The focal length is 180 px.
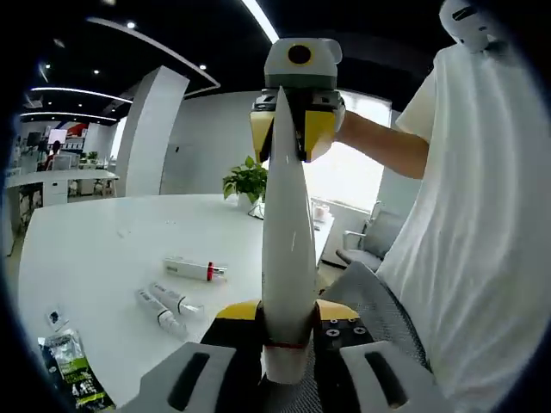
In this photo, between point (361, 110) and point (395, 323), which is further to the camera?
point (361, 110)

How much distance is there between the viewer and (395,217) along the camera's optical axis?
1.773m

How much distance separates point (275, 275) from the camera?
0.084 m

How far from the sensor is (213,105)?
2.827m

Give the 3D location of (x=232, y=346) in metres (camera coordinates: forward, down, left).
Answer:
(0.059, 0.053, 0.021)

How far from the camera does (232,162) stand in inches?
111.40

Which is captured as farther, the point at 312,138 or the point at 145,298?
the point at 145,298

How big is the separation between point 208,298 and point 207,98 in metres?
3.833

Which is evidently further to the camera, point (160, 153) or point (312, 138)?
point (160, 153)

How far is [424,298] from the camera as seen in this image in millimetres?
117

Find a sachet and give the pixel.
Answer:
(73,374)

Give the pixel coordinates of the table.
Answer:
(103, 250)

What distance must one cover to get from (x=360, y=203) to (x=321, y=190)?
0.595m

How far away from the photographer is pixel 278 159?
0.094 metres

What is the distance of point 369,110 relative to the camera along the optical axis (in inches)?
94.70

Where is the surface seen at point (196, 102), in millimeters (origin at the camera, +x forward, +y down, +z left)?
(2875, -2354, 1795)

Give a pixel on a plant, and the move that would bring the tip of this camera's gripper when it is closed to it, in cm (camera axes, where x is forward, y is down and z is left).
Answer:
(247, 181), offset (108.6, -29.1, 24.7)

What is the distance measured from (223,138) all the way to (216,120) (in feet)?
1.468

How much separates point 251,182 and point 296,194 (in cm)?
116.8

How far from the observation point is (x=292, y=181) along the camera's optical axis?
91mm
